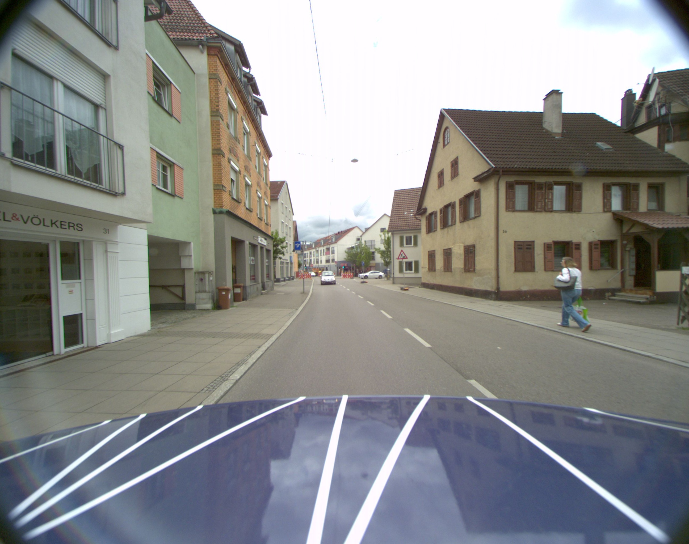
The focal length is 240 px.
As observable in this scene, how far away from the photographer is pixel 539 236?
36.0 feet

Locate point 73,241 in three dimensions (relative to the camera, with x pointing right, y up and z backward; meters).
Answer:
(-5.23, 0.63, -4.64)

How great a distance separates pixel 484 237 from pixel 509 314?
4.60m

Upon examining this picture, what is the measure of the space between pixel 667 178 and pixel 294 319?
719 inches

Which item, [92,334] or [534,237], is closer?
[92,334]

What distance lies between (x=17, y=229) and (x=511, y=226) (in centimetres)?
1454

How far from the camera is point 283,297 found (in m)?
15.1

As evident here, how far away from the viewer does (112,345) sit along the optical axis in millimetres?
5295

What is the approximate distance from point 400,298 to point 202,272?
9.96 m

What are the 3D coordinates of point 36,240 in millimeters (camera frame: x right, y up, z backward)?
(-5245, 583, -4099)

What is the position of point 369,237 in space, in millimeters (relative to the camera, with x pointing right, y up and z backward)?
(6044, 9314, -60816)

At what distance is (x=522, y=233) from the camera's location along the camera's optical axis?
10.9 m

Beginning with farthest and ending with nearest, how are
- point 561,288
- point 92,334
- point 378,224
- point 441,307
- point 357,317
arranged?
point 378,224, point 441,307, point 357,317, point 561,288, point 92,334

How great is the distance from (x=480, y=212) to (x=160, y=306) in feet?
48.4

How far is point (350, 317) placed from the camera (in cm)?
873

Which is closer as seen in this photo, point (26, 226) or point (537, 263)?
point (26, 226)

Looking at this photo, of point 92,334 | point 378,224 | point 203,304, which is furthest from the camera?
point 378,224

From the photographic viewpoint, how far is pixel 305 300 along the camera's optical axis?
14.1 metres

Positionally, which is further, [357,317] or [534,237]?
[534,237]

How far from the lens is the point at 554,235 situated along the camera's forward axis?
11.0 metres

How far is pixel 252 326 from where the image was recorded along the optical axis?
748 centimetres

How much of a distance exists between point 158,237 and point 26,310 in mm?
3260

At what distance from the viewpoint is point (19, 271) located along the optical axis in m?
5.76
